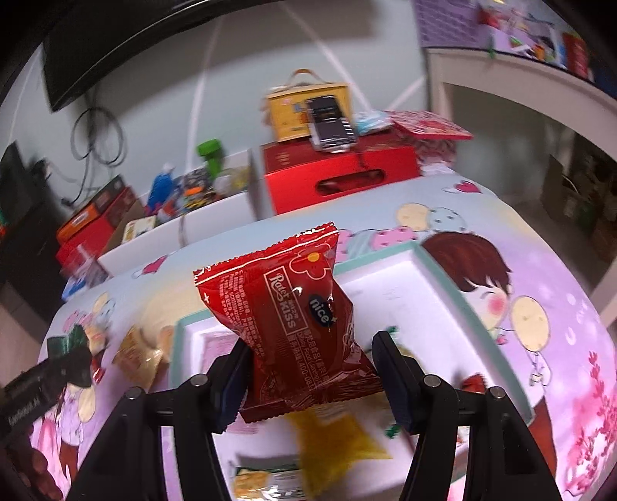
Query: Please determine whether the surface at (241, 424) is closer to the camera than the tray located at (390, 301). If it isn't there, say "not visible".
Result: yes
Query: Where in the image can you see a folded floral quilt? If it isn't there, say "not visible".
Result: not visible
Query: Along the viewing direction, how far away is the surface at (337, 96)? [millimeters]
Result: 462 mm
